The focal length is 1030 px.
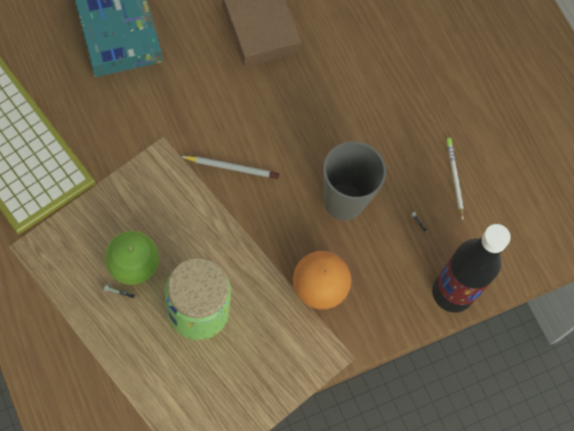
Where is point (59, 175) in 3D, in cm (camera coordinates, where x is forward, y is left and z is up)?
(144.3, 32.0, 5.7)

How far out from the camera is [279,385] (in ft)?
4.519

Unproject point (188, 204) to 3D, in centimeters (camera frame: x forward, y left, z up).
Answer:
(145.9, 14.0, 1.6)

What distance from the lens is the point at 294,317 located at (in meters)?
1.412

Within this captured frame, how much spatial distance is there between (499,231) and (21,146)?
679 mm

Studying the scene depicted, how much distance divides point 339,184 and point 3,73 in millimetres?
516

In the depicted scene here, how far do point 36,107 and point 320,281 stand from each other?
48.8 cm

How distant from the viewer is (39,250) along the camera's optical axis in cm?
141.8

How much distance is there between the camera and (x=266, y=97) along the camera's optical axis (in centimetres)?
153.1

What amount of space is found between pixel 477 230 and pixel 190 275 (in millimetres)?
438

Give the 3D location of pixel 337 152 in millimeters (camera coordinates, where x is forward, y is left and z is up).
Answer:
(1394, -68, 86)

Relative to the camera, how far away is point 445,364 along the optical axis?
2100 millimetres

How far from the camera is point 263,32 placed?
5.028ft

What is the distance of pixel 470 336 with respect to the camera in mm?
2125

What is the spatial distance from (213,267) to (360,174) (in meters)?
0.274

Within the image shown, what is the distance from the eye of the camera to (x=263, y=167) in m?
1.490

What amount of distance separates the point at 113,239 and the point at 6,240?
16.4 centimetres

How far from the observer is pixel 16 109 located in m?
1.477
